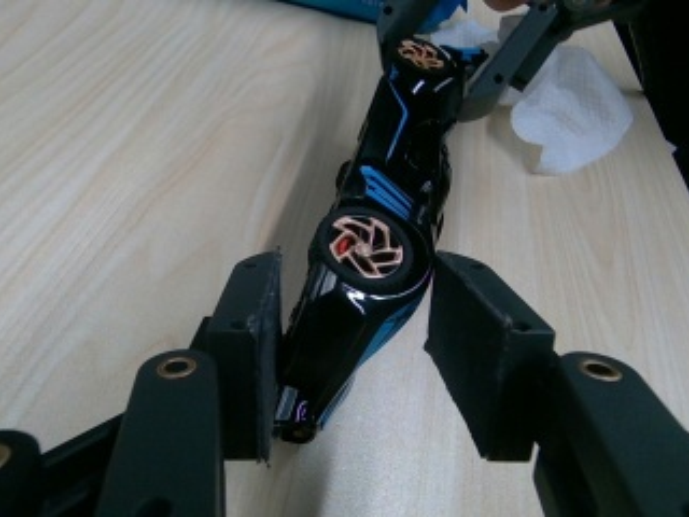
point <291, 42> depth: 270 mm
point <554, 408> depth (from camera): 68 mm
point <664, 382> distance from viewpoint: 187 mm
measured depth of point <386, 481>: 135 mm
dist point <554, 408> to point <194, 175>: 159 mm
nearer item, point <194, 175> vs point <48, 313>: point <48, 313>
